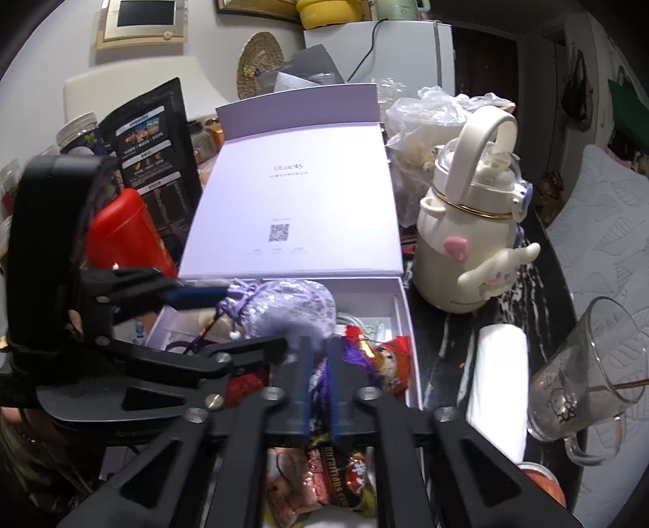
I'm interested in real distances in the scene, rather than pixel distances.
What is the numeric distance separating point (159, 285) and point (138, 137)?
10.49 inches

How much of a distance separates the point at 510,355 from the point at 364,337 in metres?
0.141

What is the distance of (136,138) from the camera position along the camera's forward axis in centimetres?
23.9

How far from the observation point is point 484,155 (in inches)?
5.46

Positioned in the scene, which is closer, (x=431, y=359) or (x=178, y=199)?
(x=431, y=359)

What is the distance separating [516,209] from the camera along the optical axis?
0.457 ft

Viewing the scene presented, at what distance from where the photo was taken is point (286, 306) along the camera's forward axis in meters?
0.158

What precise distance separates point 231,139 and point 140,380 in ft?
1.122

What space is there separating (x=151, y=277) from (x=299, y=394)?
137 mm

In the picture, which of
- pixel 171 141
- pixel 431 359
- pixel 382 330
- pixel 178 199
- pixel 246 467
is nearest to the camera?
pixel 246 467

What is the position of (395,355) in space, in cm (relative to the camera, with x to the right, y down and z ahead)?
(4.9, 5.0, 14.9)

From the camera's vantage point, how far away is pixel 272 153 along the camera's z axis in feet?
0.922

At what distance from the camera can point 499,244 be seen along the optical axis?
0.519 feet

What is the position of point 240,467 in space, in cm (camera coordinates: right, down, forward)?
(-1.9, 4.6, 4.5)

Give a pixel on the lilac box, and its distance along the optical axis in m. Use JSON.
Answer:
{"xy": [405, 325], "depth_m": 0.180}

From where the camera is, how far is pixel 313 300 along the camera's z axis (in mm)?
166

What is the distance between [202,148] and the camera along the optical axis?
0.403 m

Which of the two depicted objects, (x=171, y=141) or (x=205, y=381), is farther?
(x=171, y=141)
